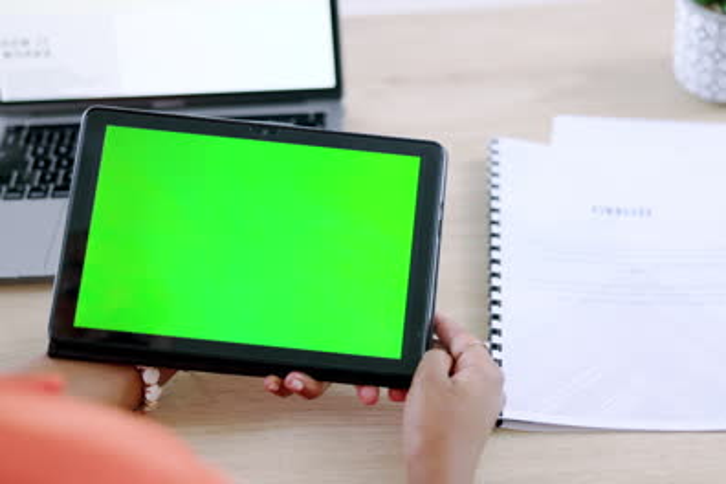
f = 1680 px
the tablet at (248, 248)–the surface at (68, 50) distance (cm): 30
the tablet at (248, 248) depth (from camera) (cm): 114
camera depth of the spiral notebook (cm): 121
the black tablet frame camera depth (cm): 113
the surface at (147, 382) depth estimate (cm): 115
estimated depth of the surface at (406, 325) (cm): 112
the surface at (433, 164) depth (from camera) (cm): 114
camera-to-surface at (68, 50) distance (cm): 133
